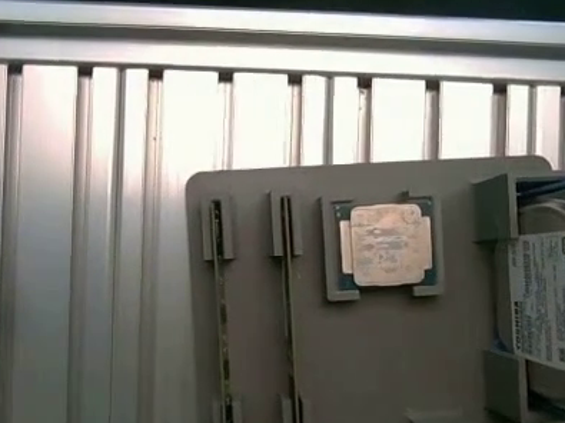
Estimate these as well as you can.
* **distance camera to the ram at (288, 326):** 11.8 inches
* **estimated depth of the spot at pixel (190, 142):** 12.6 inches
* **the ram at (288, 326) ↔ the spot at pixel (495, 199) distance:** 5.0 inches
